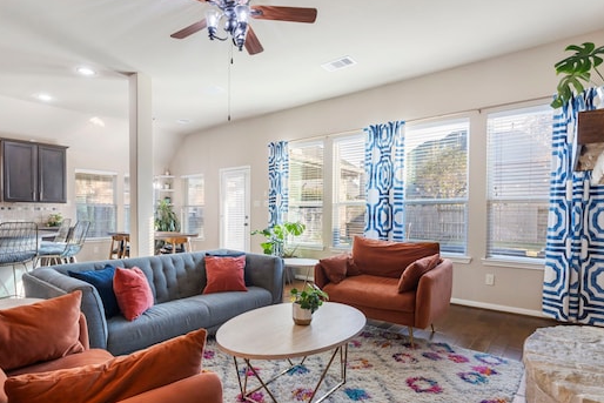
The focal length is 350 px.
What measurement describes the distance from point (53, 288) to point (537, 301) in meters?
4.49

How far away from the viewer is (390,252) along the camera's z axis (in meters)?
3.67

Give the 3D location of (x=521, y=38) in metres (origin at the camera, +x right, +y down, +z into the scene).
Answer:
(2.15, -1.61, 3.72)

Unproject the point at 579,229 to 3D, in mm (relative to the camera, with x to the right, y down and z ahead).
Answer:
(2645, 282, 3547)

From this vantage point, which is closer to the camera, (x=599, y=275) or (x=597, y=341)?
(x=597, y=341)

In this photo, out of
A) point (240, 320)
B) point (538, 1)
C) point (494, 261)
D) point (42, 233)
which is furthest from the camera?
point (42, 233)

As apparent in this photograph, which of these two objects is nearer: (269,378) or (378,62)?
(269,378)

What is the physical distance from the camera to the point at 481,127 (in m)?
4.24

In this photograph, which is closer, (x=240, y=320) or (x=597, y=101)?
(x=240, y=320)

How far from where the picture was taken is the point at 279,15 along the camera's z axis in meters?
2.60

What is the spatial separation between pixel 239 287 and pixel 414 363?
5.25 feet

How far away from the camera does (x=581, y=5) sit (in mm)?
3217

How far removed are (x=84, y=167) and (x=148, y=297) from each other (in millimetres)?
5088

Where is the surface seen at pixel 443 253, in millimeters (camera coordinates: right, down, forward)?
(1755, 660, 4476)

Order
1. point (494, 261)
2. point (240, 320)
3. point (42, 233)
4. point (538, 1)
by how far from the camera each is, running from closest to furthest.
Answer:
point (240, 320), point (538, 1), point (494, 261), point (42, 233)

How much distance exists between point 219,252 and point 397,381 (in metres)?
2.14

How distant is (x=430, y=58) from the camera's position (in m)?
4.09

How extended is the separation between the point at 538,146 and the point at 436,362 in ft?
8.90

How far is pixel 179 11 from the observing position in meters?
3.04

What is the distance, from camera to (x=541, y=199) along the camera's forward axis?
3.95 m

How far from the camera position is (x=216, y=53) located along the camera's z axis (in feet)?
12.4

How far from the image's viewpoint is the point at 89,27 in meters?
3.20

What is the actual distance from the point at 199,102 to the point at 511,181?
14.5ft
